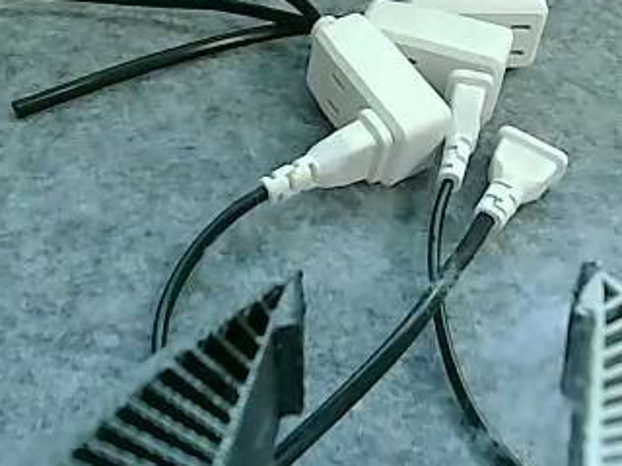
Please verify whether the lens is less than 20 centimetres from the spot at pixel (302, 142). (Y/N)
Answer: N
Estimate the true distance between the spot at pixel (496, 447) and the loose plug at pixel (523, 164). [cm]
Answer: Close to 8.8 centimetres.
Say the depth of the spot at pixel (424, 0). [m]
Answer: Estimated at 0.281 metres.
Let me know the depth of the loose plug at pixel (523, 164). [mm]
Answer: The loose plug at pixel (523, 164) sits about 258 millimetres away.
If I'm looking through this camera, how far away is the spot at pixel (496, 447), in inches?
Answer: About 8.3 inches from the camera.
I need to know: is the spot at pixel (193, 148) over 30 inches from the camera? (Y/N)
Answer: N
